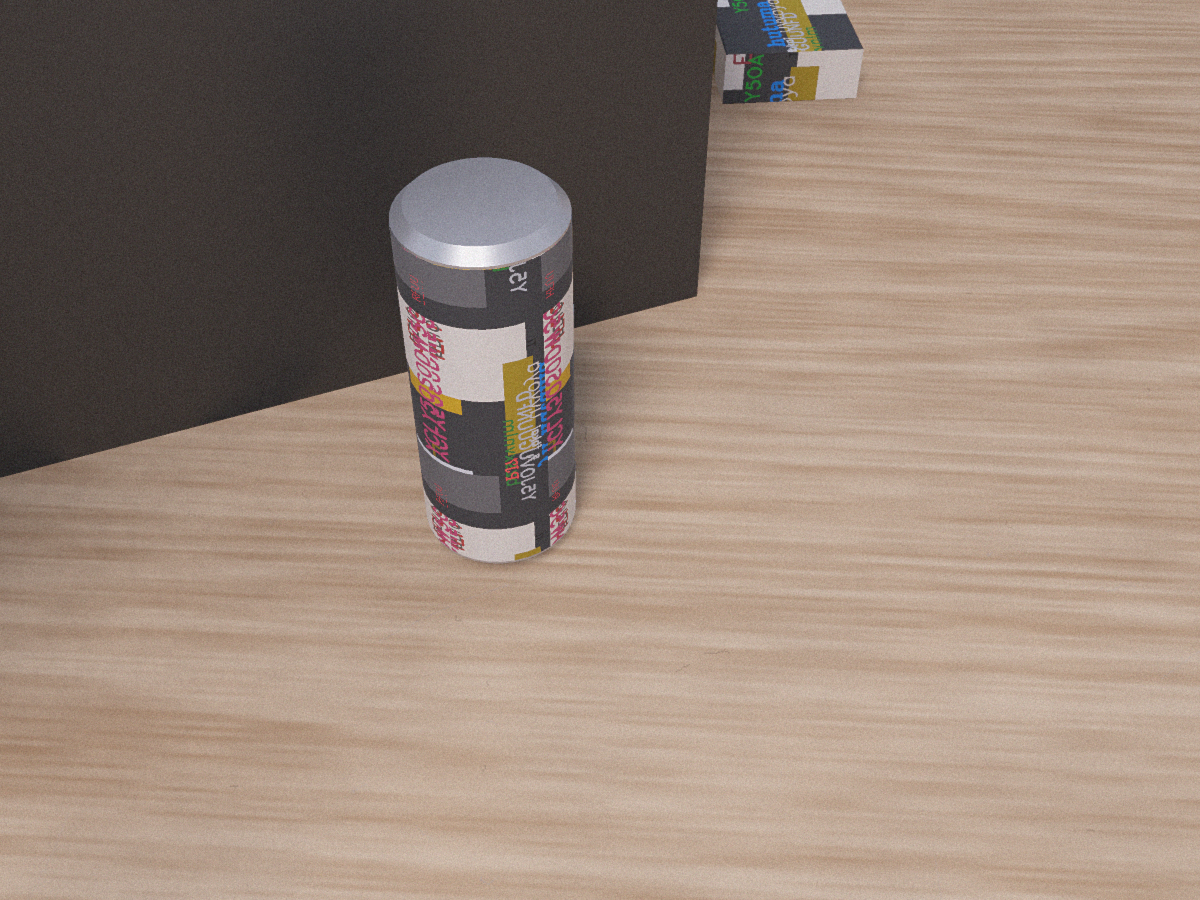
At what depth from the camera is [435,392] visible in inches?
16.02

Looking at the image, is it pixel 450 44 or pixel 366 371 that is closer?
pixel 450 44

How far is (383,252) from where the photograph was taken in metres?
0.490

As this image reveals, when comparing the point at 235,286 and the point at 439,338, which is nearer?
the point at 439,338

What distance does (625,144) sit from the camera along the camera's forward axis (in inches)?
19.69

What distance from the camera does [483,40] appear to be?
0.448 m

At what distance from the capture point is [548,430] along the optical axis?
0.422 meters

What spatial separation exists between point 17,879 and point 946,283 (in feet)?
1.376

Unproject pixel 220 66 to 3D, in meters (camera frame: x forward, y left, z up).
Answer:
(0.419, 0.119, 0.121)

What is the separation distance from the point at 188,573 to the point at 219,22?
182 mm

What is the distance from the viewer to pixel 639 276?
547mm

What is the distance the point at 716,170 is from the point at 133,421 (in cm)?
29.6

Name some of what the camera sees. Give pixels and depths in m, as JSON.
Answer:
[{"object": "box", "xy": [785, 51], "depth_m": 0.662}]

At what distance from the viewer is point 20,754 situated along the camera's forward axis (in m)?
0.407

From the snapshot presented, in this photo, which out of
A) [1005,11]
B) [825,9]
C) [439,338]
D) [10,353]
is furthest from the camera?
[1005,11]

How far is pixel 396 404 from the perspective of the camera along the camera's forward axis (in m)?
0.519

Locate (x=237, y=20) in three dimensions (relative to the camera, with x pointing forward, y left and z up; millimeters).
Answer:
(411, 112, 133)

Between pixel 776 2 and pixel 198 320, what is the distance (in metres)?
0.374
